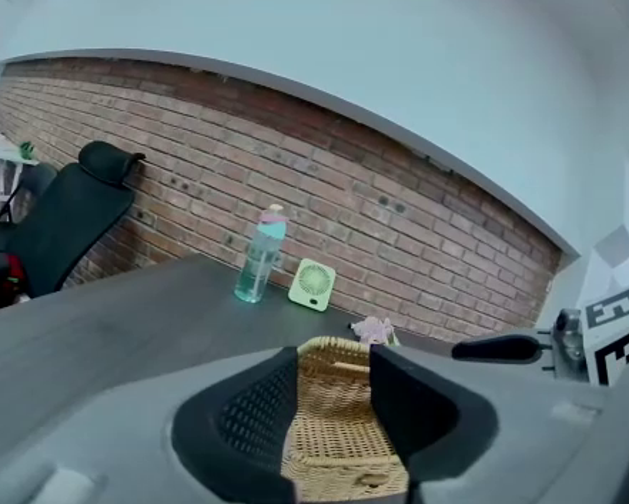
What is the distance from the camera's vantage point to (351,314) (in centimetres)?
79.9

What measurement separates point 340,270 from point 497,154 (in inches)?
30.24

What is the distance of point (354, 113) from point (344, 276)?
23.35 inches

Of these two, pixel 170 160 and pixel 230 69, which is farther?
pixel 170 160

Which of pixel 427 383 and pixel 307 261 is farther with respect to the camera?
pixel 307 261

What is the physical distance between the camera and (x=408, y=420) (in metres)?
0.08

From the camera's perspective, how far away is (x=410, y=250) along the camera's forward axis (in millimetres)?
791

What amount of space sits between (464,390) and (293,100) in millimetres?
932

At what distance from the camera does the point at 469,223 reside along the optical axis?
77.2cm

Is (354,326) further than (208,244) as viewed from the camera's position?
No

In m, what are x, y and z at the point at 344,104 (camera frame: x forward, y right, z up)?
(0.626, 0.091, 0.493)

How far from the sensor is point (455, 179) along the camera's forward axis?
2.461ft

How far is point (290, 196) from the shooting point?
0.78 m

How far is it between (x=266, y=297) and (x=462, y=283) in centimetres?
80.4

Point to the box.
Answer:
(335,429)

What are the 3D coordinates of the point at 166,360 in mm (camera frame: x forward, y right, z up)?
(281, -227, -165)

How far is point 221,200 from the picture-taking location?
780 mm

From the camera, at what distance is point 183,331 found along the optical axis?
36.1 cm
